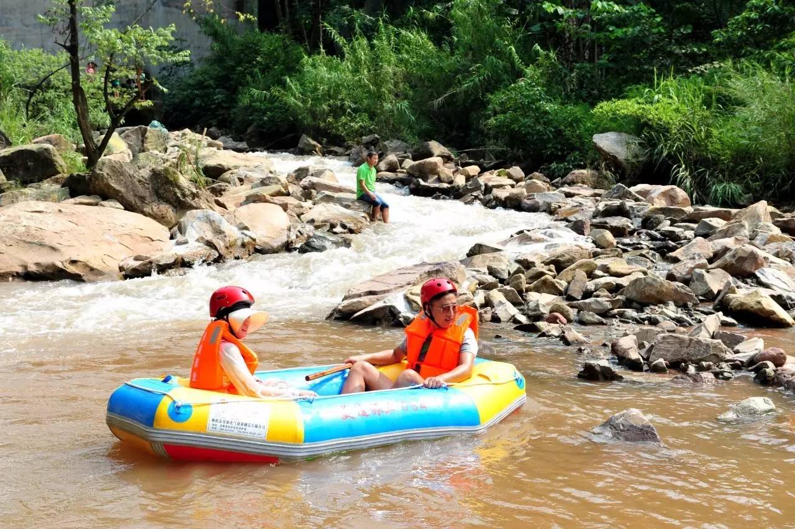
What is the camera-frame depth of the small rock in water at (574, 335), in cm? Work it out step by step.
Edge pixels: (562, 328), (588, 344)
True span across the line of sight ≈ 25.1 cm
Apparent span = √((588 - 562)² + (344 - 328)²) = 31 px
Focal length ≈ 800 px
Depth = focal length × true span / apparent span = 800 × 25.1 / 31 = 647.7 cm
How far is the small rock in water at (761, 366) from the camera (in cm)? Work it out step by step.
Edge pixels: (748, 368), (774, 364)
True span across the line of sight ≈ 18.0 cm
Apparent span = √((774 - 748)² + (368 - 364)²) = 26 px
Depth = focal length × true span / apparent span = 800 × 18.0 / 26 = 553.8 cm
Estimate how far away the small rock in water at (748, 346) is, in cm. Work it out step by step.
Edge pixels: (733, 348), (764, 344)
True span across the line of sight ≈ 23.1 cm
Apparent span = √((764 - 733)² + (348 - 344)²) = 31 px
Depth = focal length × true span / apparent span = 800 × 23.1 / 31 = 596.1 cm
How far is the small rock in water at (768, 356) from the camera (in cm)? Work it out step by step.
Edge pixels: (752, 356), (786, 359)
True span across the line of sight ≈ 23.8 cm
Apparent span = √((786 - 752)² + (359 - 356)²) = 34 px
Depth = focal length × true span / apparent span = 800 × 23.8 / 34 = 560.0 cm
